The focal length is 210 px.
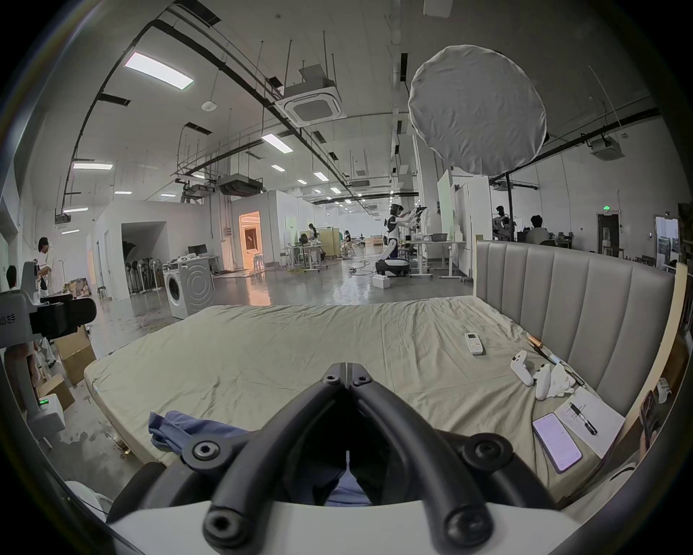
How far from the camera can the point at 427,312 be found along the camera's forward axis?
0.994 meters

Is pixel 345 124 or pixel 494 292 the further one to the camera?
pixel 345 124

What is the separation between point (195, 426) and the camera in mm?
320

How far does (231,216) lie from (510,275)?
29.413 feet

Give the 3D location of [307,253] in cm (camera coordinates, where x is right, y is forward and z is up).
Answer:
(-128.9, 664.8, 79.8)

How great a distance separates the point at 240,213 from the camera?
7.301 meters

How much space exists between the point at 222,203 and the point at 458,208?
8135mm

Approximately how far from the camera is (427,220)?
561.6 cm

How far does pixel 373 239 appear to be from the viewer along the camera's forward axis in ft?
25.036

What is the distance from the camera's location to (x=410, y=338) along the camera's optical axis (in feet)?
2.504

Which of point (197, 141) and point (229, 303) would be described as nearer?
point (229, 303)

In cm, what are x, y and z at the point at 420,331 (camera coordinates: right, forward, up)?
(30.9, 81.0, -22.5)

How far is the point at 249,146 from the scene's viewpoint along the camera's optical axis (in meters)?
4.397

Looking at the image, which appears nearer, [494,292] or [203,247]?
[494,292]

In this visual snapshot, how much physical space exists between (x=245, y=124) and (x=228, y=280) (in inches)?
202.54

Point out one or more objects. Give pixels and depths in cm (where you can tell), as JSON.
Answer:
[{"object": "grey padded headboard", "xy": [574, 299]}, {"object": "phone", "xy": [557, 442]}, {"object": "pen", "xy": [582, 416]}, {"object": "white remote control", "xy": [474, 343], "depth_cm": 62.3}]

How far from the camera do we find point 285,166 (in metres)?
7.512

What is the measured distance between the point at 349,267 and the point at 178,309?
4.502 m
